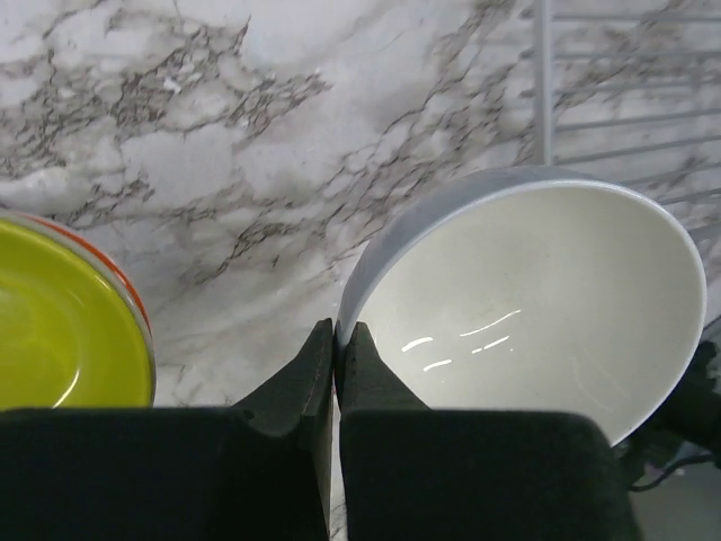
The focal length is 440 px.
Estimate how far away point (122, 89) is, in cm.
22.4
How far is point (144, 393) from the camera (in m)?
0.149
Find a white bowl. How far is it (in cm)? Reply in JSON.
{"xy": [534, 287], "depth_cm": 17.5}
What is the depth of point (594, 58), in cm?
36.8
